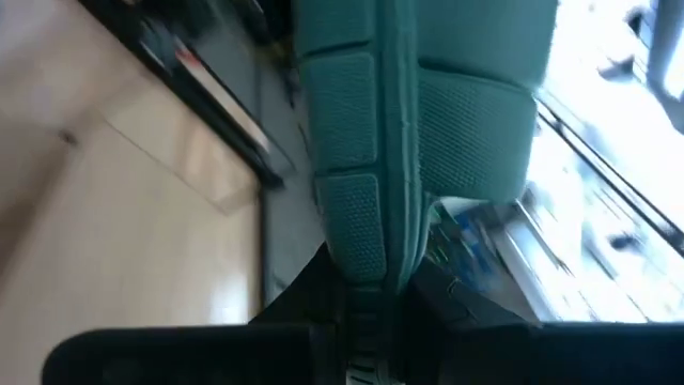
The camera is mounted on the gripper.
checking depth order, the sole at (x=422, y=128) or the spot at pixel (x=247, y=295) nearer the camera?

the sole at (x=422, y=128)

